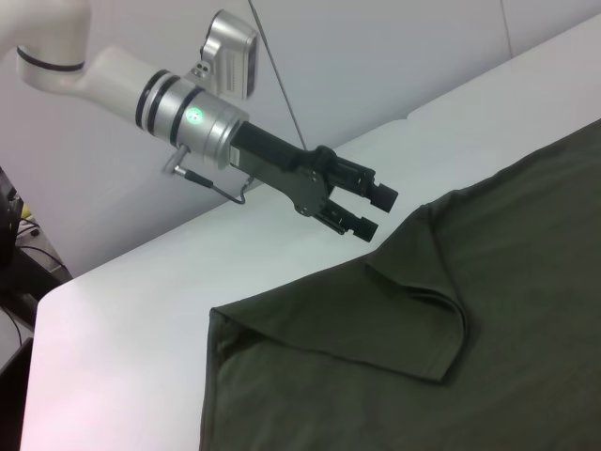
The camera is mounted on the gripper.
In this image, the depth of the spot at column 413, row 148 is roughly 0.764 m.
The segment joining the spot at column 162, row 405 and the spot at column 577, row 287 has a length of 0.343 m.
Depth-wise, the spot at column 162, row 405 exceeds the spot at column 577, row 287 by 0.065 m.
The distance from the camera to the spot at column 438, row 225 comes out to 0.561 m.
The range from the camera to the spot at column 241, row 216 is 0.779 m.
